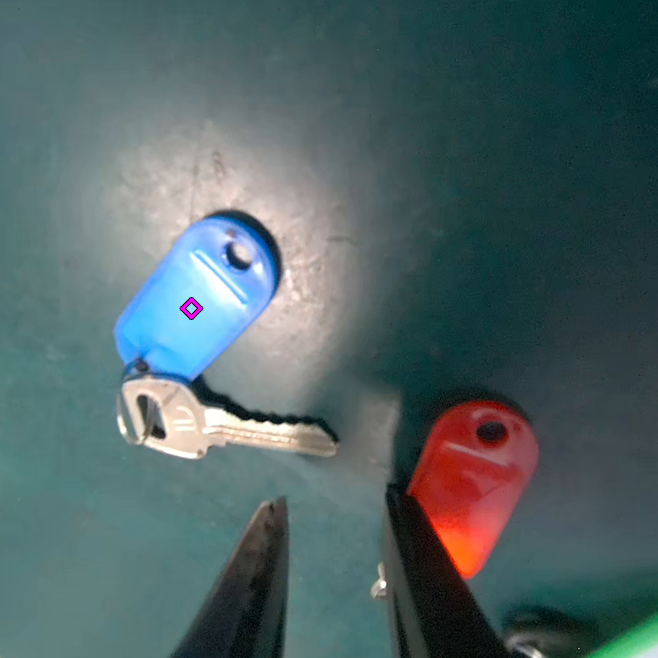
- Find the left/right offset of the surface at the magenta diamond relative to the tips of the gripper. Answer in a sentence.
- The sideways correction needed to align the end effector with the surface at the magenta diamond is 3.4 centimeters to the left.
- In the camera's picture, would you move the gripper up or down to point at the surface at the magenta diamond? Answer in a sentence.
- To be aimed dead at the surface at the magenta diamond, I should move in my camera view up.
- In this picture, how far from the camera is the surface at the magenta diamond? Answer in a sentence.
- The camera is separated from the surface at the magenta diamond by 9.3 centimeters.
